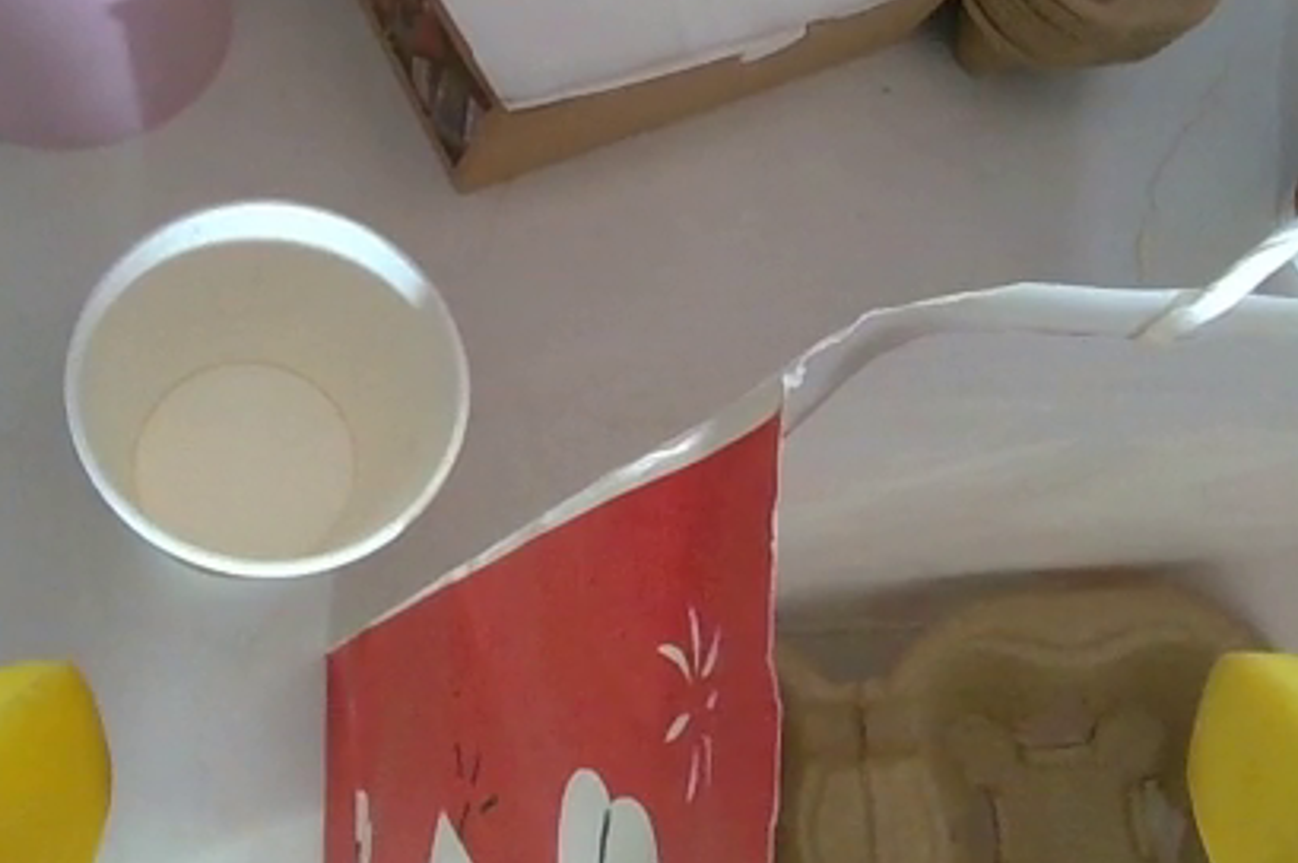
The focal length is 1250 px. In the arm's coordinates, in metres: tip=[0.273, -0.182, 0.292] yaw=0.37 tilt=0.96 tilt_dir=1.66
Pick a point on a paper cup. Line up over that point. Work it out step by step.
Paper cup: at (268, 372)
Where the gripper would land: (258, 825)
Gap right in the image: about -0.012 m
Gap up in the image: about 0.124 m
Image right, in the arm's axes = (cos(yaw), sin(yaw)) = (cos(0.37), sin(0.37)) = (0.932, 0.362)
Image up, in the arm's axes = (-sin(yaw), cos(yaw)) = (-0.362, 0.932)
Move = gap right * image right + gap up * image up = -0.012 * (0.932, 0.362) + 0.124 * (-0.362, 0.932) = (-0.056, 0.111) m
New position = tip + move = (0.273, -0.182) + (-0.056, 0.111) = (0.217, -0.071) m
Distance to move = sqrt((-0.056)^2 + 0.111^2) = 0.124 m
Lined up before the move (within 0.02 m)? 0.124 >= 0.02, so no
